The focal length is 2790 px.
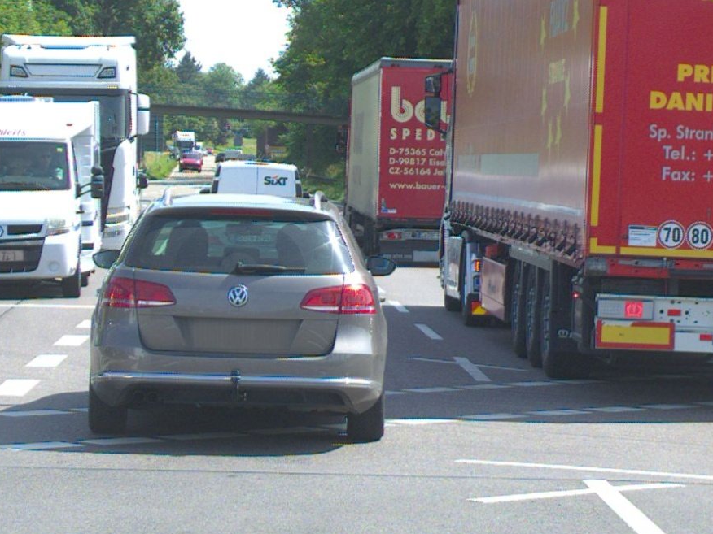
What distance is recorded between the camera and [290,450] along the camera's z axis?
52.3 ft

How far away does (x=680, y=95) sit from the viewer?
19.3 meters

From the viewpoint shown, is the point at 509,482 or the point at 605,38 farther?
the point at 605,38

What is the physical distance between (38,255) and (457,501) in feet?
71.1

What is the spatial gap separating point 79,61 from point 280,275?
110 feet

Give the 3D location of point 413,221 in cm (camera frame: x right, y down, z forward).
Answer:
(110, -87, 5382)

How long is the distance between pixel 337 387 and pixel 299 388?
21cm

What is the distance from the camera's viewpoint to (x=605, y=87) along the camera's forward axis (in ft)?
66.3

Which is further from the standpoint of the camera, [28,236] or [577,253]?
[28,236]

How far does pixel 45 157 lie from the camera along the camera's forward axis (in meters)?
40.6

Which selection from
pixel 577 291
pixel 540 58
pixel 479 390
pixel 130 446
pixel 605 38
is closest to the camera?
pixel 130 446

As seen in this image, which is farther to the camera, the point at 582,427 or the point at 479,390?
the point at 479,390

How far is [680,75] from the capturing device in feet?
63.3

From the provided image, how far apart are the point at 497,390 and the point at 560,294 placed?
3.32 m

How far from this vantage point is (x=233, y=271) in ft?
50.7

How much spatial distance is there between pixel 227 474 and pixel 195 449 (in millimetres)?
1347

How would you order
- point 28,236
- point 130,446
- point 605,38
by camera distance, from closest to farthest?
point 130,446
point 605,38
point 28,236

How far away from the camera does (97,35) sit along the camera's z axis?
49.7m

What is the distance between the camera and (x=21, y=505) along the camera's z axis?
42.4ft

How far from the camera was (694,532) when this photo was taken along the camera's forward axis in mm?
12642

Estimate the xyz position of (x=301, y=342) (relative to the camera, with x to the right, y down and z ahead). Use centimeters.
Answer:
(-30, 41, 1542)

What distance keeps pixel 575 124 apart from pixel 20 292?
554 inches

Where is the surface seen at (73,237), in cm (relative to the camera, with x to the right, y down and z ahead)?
(-354, -36, 3479)
